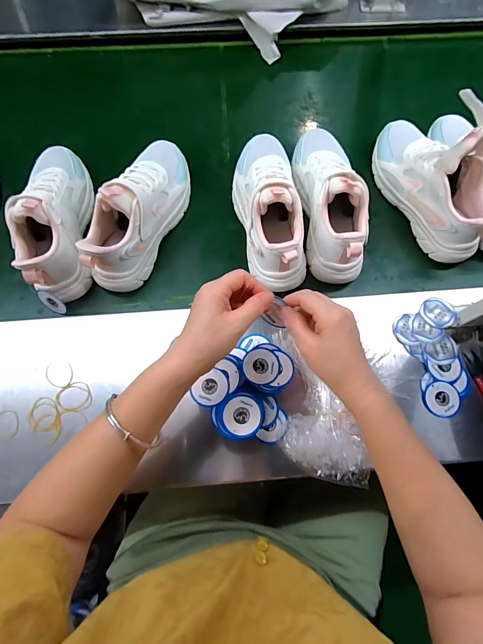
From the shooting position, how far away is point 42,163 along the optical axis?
539 mm

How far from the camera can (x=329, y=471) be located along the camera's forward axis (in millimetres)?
428

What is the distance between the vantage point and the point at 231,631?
11.48 inches

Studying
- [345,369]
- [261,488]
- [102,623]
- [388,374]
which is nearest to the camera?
[102,623]

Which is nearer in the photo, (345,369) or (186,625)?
(186,625)

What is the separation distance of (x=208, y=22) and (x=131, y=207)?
18.23 inches

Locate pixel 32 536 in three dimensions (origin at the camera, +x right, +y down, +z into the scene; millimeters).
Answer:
(-171, 176, 296)

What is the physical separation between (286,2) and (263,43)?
0.071 m

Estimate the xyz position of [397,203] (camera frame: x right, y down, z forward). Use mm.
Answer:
(259, -196, 576)

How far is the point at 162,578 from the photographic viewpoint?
1.018 feet

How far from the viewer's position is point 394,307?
514 mm

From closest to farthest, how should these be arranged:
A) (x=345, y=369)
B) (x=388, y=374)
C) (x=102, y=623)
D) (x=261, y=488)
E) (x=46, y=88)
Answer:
(x=102, y=623)
(x=345, y=369)
(x=388, y=374)
(x=261, y=488)
(x=46, y=88)

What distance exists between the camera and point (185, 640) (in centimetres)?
25.1

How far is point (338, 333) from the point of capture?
1.105 ft

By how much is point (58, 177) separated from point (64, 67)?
318 millimetres

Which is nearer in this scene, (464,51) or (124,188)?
(124,188)

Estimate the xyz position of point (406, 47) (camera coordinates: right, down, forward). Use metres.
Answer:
(0.322, -0.537, 0.677)

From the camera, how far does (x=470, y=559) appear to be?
0.947 ft

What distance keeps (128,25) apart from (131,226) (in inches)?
21.67

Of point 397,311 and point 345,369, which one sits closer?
point 345,369

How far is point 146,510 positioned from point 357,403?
15.66 inches

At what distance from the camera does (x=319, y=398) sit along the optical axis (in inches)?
17.60

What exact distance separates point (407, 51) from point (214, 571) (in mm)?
904
